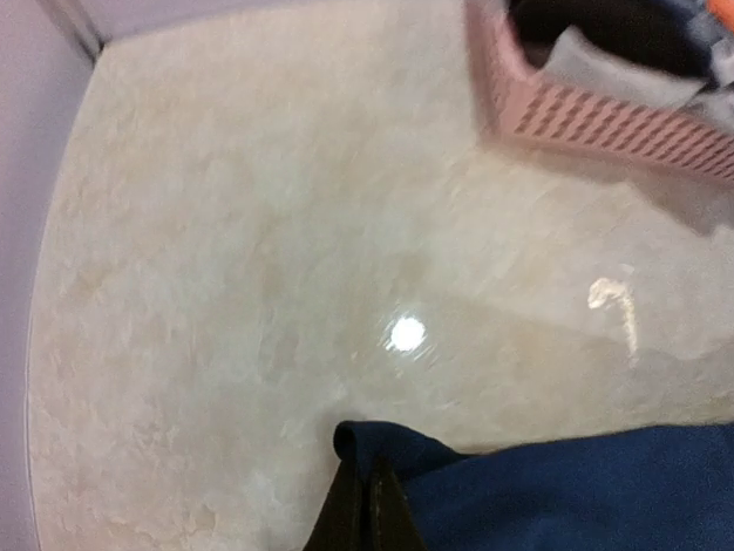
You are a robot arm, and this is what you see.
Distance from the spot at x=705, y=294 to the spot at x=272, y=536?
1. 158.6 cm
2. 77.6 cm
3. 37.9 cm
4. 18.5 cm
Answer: 3. 37.9 cm
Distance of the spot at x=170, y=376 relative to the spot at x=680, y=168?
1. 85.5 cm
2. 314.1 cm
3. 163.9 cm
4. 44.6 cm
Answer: 4. 44.6 cm
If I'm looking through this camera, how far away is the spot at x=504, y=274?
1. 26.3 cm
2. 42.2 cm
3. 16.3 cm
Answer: 1. 26.3 cm
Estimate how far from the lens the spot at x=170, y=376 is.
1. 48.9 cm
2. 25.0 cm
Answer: 2. 25.0 cm
